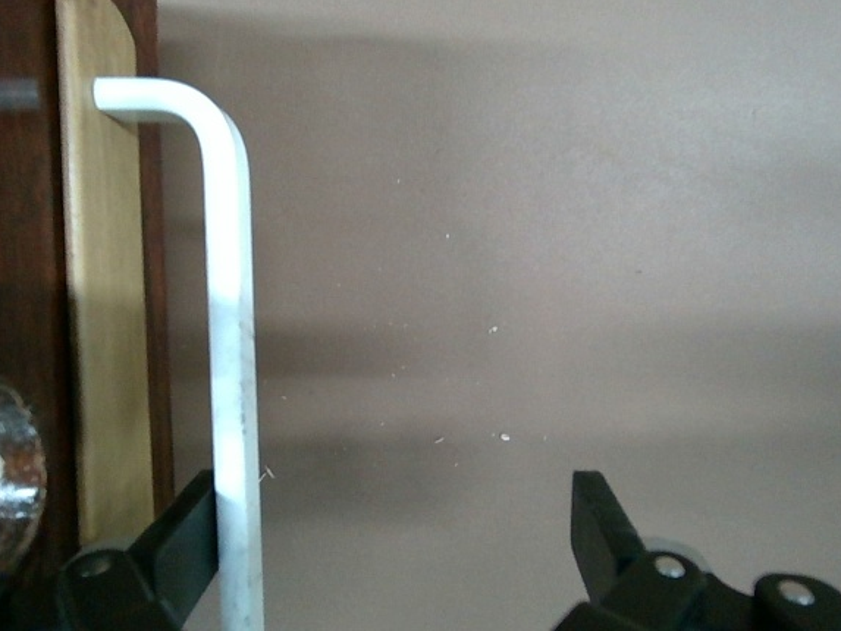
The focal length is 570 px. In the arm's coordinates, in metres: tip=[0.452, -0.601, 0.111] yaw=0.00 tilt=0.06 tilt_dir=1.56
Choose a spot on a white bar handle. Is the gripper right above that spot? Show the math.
White bar handle: at (129, 99)
Spot straight below the gripper: (419, 401)
Offset right in the picture ≈ -0.063 m
Offset up in the picture ≈ 0.109 m
Picture right, in the arm's axes = (cos(yaw), sin(yaw)) = (cos(0.00), sin(0.00)) = (1.000, 0.000)
Picture up, in the arm's axes = (-sin(yaw), cos(yaw)) = (0.000, 1.000)
Move = offset right · picture right + offset up · picture up = -0.063 · (1.000, 0.000) + 0.109 · (0.000, 1.000) = (-0.063, 0.109) m
New position = tip + move = (0.452, -0.601) + (-0.063, 0.109) = (0.389, -0.492) m
Length of the move = √((-0.063)² + 0.109²) = 0.126 m
Lined up (within 0.02 m)? 0.126 ≥ 0.02, so no
